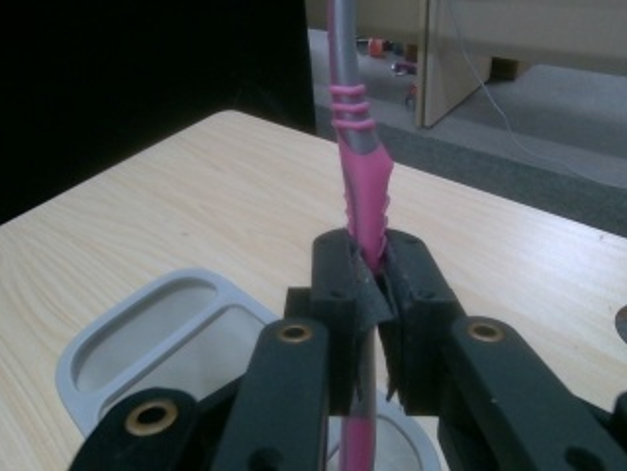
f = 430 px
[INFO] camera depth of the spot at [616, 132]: 1.537 m
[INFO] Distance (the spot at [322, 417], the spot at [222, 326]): 0.144 m
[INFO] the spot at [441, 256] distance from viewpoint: 0.347 m
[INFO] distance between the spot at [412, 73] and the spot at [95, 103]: 1.745 m
